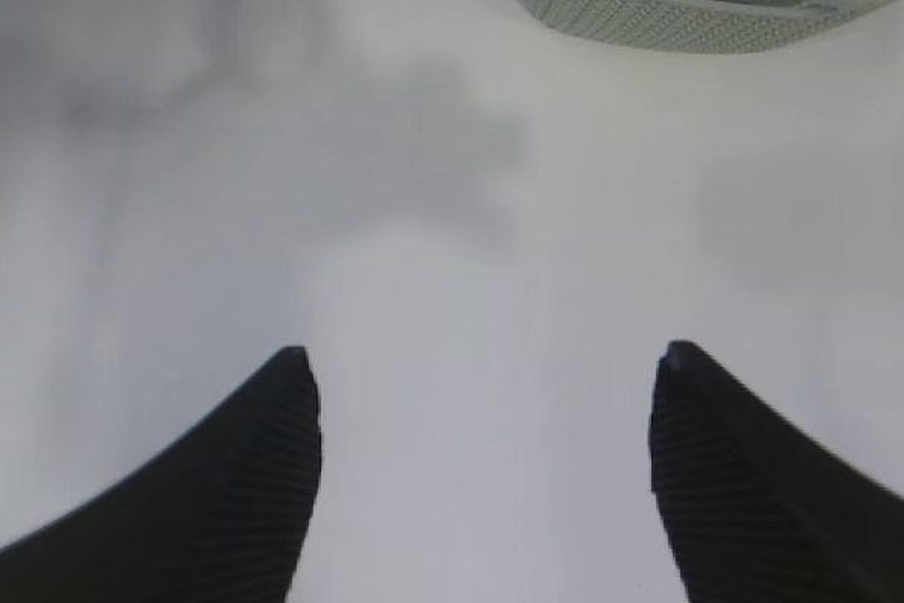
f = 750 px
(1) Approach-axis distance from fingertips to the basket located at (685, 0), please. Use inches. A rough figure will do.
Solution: around 6 in
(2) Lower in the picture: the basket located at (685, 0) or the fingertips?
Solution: the fingertips
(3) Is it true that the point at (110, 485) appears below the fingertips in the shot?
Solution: yes
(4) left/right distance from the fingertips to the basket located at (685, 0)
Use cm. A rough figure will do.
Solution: 7 cm to the right
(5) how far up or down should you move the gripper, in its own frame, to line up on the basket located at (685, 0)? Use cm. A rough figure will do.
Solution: 3 cm up
